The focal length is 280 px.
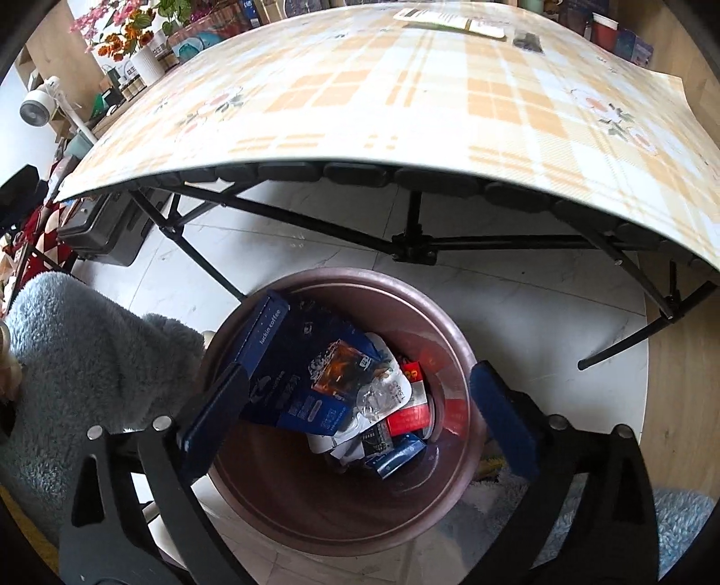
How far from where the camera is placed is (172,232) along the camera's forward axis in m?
0.386

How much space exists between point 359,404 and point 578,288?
0.596m

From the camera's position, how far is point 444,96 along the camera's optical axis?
0.106 metres

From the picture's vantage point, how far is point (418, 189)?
3.70 inches

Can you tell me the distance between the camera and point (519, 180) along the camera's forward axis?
7.8cm

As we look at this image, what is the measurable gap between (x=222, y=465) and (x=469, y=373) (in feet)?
0.770

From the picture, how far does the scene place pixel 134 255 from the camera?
823mm

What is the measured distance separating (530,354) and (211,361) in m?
0.568

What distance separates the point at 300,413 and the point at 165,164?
274mm

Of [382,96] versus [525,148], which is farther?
[382,96]

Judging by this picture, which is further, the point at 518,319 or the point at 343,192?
the point at 343,192

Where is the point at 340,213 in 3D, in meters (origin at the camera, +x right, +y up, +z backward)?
(-0.052, 0.198, -0.707)

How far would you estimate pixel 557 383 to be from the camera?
1.490 feet

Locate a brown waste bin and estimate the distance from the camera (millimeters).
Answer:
[450,329], 213 millimeters

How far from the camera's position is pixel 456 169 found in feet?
0.273

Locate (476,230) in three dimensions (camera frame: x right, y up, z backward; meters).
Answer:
(0.278, 0.140, -0.618)

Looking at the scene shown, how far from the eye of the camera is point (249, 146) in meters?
0.110
